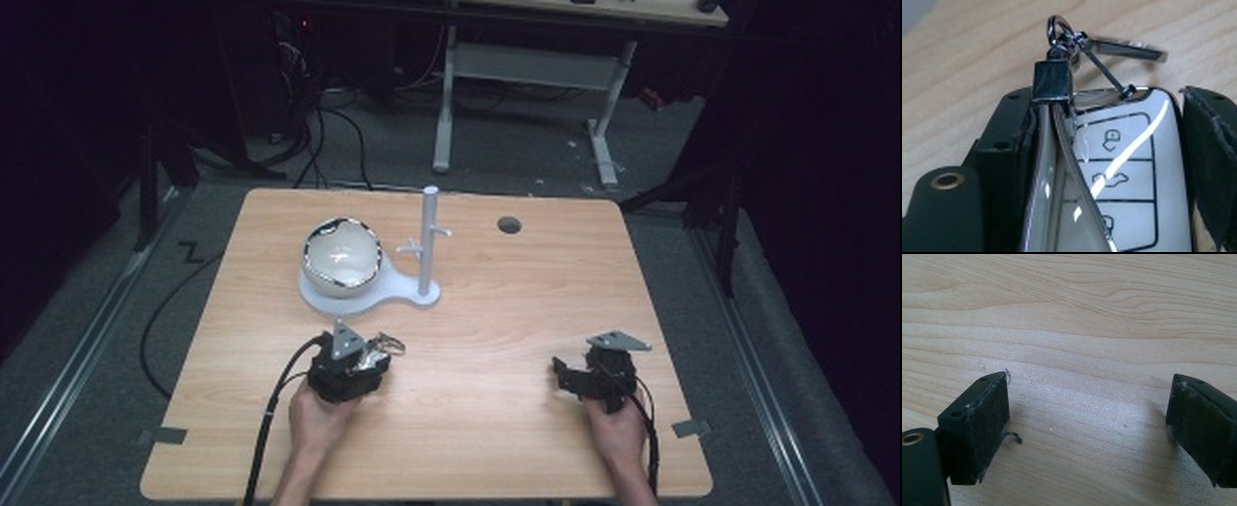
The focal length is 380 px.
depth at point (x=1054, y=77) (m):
0.10
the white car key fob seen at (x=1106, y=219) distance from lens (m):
0.09
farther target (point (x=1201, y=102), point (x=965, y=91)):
point (x=965, y=91)
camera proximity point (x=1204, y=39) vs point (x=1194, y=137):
point (x=1194, y=137)
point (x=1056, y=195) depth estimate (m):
0.09
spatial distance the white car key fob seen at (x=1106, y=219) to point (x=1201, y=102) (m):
0.04
